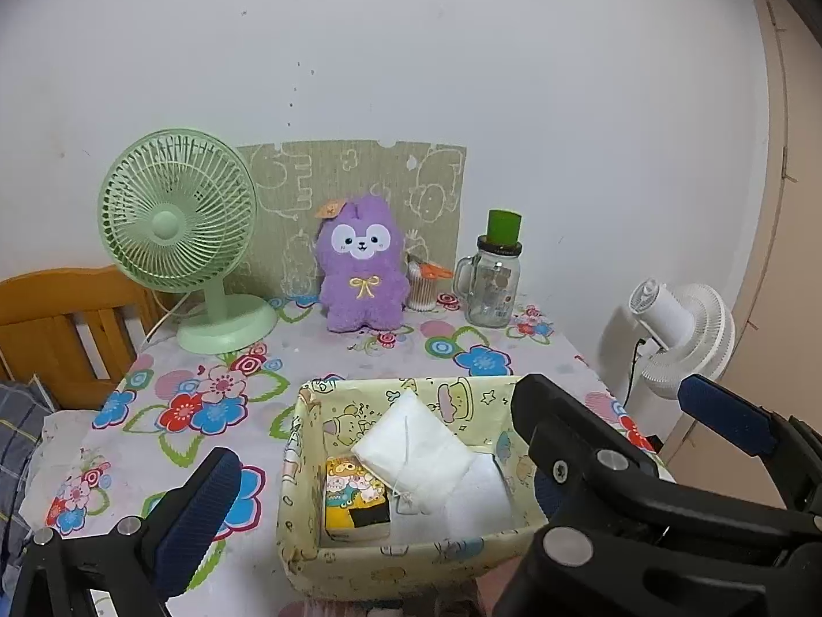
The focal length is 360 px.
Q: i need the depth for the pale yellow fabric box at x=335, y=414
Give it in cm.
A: Estimated at 29.9 cm.
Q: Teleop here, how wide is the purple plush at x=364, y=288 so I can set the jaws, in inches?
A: It measures about 4.9 in.
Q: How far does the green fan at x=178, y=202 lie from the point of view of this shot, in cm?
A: 32.5 cm.
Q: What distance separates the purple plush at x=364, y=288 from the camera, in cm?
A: Approximately 51.6 cm.
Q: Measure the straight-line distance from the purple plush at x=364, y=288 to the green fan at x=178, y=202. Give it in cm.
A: 28.7 cm
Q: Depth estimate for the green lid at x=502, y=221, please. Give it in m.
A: It's roughly 0.486 m from the lens.
